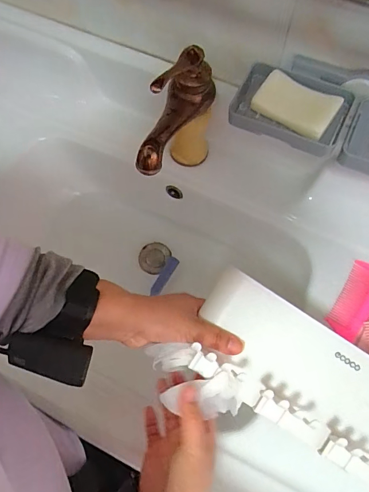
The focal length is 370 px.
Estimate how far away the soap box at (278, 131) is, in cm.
41.9
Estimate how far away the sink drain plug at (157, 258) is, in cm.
66.6
